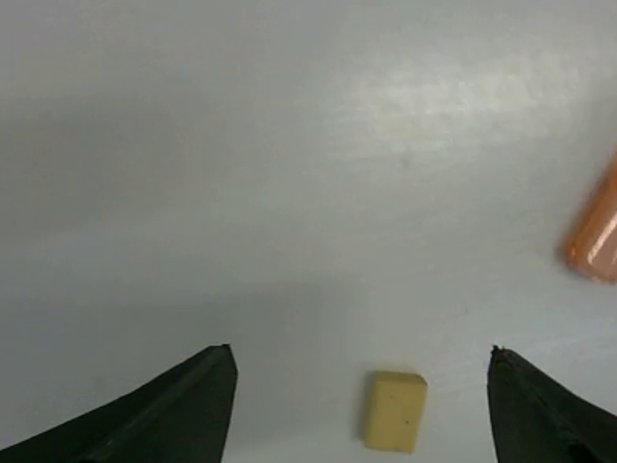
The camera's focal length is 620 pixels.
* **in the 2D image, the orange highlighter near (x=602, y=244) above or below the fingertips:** Above.
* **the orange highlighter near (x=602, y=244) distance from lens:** 262 millimeters.
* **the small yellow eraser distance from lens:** 263 millimeters.
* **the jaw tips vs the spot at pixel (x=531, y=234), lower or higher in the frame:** Lower.
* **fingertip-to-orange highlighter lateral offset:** Right 101 millimeters.
